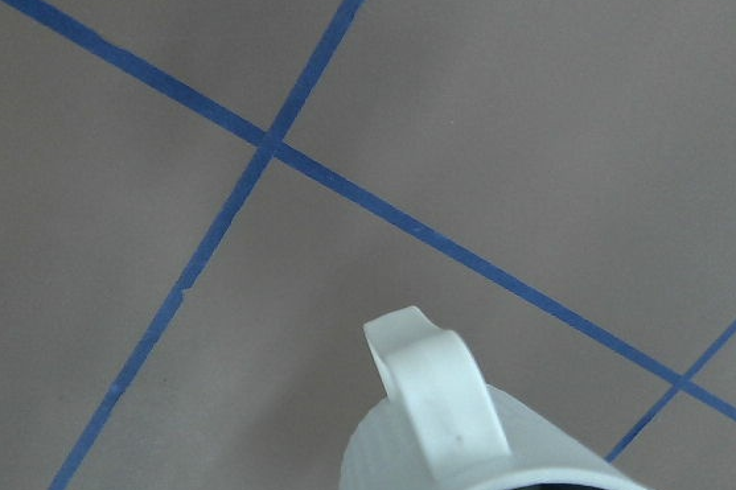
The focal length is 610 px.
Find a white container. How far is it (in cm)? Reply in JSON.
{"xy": [449, 443], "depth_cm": 14.1}
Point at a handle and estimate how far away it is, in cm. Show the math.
Pixel: (428, 370)
Opposite edges: (396, 403), (478, 372)
Size in the image = sqrt((478 - 396)^2 + (403 - 372)^2) = 88 px
Physical size ≈ 2.2 cm
Depth = focal length * physical size / size in the image = 610 * 2.2 / 88 = 15.2 cm
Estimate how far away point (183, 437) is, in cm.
41.3
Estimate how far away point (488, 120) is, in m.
0.36
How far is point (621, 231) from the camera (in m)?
0.41
